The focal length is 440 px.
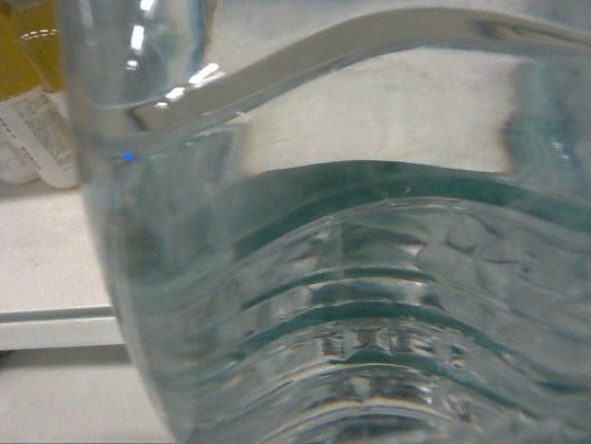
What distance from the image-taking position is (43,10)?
1.097 feet

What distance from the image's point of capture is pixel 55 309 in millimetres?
342

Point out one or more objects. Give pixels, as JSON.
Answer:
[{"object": "water bottle", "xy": [366, 287]}]

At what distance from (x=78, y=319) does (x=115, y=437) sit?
1.049 ft

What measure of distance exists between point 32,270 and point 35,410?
0.36 m

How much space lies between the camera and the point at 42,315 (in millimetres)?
347

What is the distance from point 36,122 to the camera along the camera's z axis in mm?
391

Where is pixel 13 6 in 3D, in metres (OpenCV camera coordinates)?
(-0.211, -0.162, 0.341)

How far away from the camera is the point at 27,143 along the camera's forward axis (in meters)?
0.40

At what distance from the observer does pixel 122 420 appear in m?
0.58

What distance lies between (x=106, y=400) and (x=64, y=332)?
320 millimetres

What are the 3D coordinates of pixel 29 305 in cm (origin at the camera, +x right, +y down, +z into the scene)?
(-20.9, 6.6, 35.2)

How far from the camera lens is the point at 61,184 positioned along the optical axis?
43.7cm

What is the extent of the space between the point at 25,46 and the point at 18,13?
0.077ft

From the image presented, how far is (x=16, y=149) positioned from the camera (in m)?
0.44
